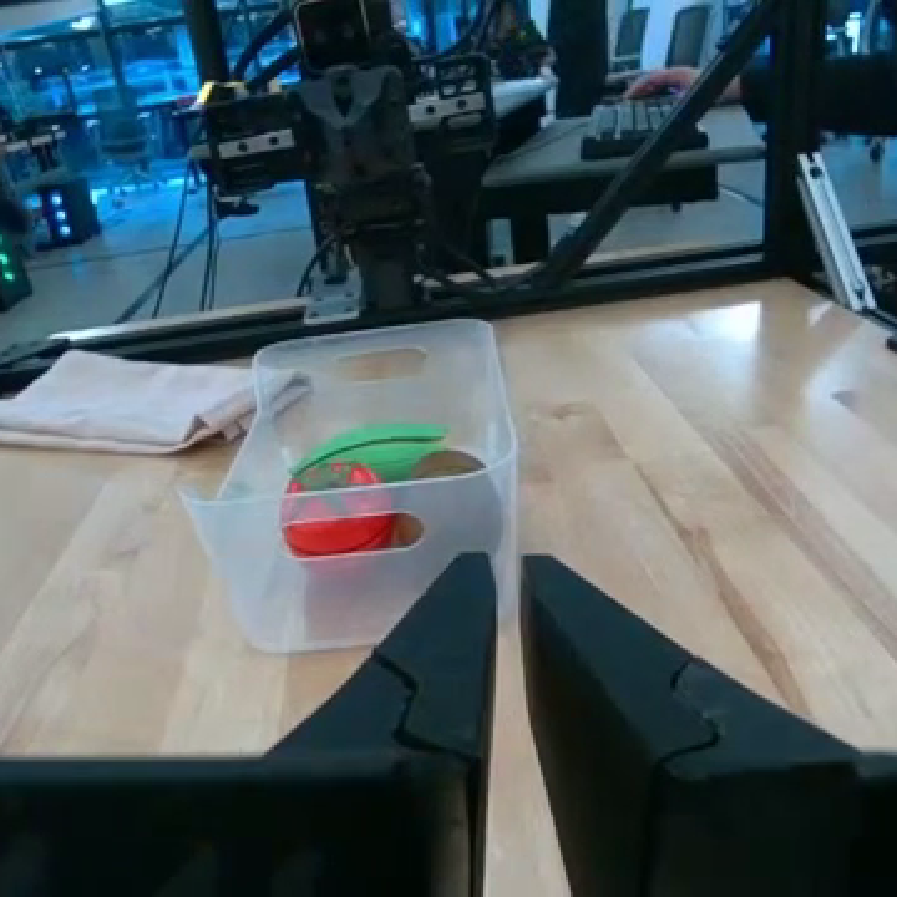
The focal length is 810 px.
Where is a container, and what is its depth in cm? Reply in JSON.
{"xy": [457, 524], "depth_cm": 32.5}
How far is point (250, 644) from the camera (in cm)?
36.6
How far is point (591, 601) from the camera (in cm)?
9.0
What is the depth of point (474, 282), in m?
0.782
